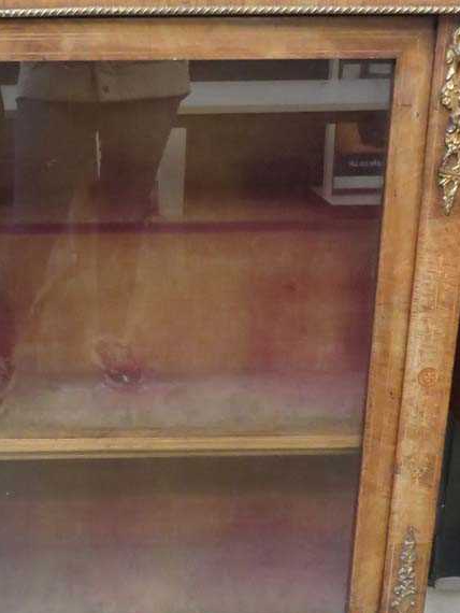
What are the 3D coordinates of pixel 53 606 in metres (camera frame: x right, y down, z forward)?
(-0.23, 0.39, 1.02)

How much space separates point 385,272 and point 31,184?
0.41m

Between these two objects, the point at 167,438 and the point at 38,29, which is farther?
the point at 167,438

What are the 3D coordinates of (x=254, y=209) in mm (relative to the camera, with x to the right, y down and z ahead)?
(27, -114, 943)

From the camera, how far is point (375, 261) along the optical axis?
0.90 m

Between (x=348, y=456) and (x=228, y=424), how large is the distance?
15cm

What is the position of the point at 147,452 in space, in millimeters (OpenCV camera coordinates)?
(-106, 186, 1016)

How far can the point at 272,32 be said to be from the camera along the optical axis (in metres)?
0.81

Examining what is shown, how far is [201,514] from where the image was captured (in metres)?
1.08

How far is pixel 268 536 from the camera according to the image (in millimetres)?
1071

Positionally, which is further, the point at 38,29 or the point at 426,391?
the point at 426,391

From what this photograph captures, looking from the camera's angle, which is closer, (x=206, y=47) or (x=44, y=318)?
(x=206, y=47)

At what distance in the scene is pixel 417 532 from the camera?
3.26 feet

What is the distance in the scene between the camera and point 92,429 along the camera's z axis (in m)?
1.00

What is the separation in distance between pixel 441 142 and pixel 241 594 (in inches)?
24.2

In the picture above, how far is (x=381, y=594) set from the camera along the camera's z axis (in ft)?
3.34

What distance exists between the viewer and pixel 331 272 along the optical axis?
946mm

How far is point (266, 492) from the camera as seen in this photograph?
1060 millimetres

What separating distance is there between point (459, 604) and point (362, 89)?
3.06ft

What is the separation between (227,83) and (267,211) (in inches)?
6.5

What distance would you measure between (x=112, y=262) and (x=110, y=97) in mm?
196
